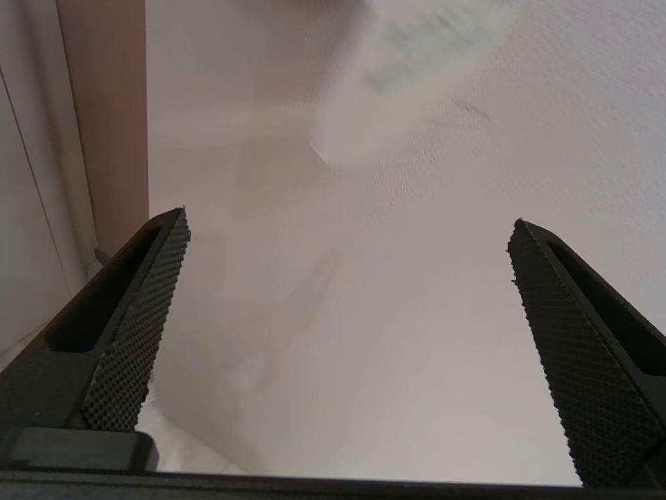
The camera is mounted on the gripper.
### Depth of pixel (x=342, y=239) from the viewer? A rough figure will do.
Around 31 cm

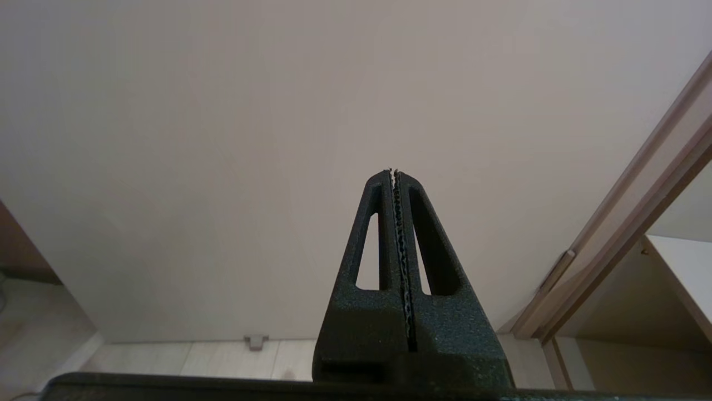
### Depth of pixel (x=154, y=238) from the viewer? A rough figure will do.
Around 60 cm

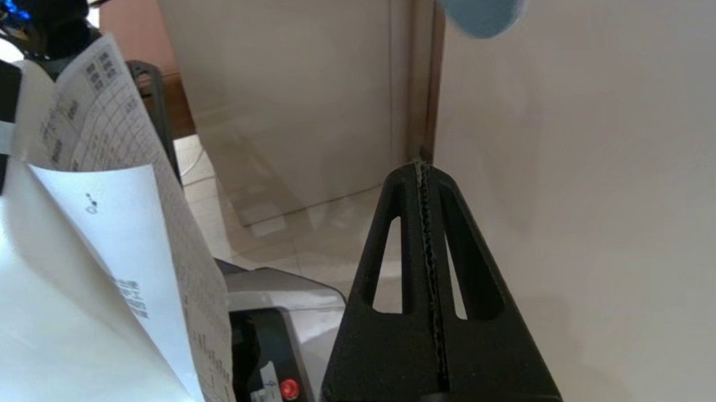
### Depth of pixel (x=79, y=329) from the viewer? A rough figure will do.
Around 22 cm

